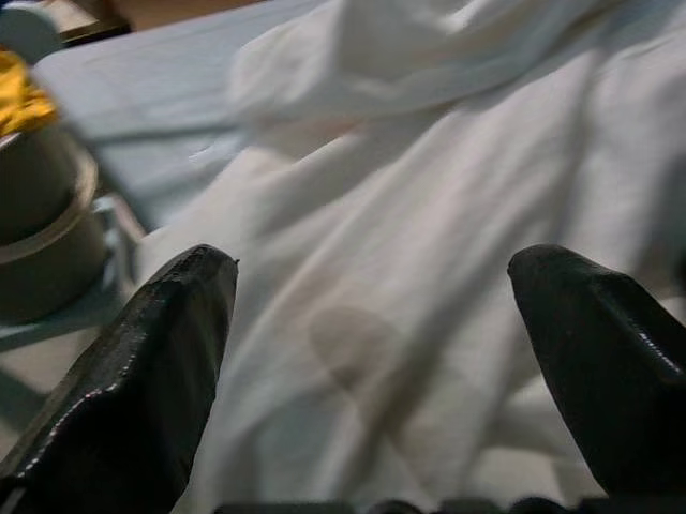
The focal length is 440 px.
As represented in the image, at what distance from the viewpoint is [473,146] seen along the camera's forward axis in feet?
0.528

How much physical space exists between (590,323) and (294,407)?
79 mm

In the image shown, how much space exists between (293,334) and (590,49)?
16.5cm

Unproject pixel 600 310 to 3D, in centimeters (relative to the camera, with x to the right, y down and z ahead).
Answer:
(4.4, 1.0, 7.3)

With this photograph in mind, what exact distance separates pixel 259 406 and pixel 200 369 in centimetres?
4.8

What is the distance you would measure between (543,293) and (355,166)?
0.092m

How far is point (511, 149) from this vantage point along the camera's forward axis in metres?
0.155

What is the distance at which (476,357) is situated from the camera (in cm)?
12.5

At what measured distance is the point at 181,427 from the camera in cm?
7.0

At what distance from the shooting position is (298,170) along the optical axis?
15.9cm

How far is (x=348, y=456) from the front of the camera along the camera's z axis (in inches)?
4.57

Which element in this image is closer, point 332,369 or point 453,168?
point 332,369

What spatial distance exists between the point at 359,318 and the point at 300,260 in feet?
0.094

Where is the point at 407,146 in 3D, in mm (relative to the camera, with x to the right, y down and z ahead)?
(26, -41, 167)

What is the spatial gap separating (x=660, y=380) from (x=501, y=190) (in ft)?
0.315

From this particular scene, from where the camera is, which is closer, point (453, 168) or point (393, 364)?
point (393, 364)

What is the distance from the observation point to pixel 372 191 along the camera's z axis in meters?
0.159

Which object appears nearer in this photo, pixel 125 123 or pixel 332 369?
pixel 332 369

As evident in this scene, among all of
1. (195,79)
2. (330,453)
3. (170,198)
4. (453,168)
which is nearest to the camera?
(330,453)

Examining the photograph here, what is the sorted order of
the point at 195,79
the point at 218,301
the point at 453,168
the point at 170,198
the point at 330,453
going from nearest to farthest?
the point at 218,301, the point at 330,453, the point at 453,168, the point at 170,198, the point at 195,79

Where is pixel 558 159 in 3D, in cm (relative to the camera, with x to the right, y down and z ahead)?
(7.7, -3.3, 15.2)

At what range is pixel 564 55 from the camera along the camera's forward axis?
0.175 meters

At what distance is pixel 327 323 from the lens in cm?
13.2
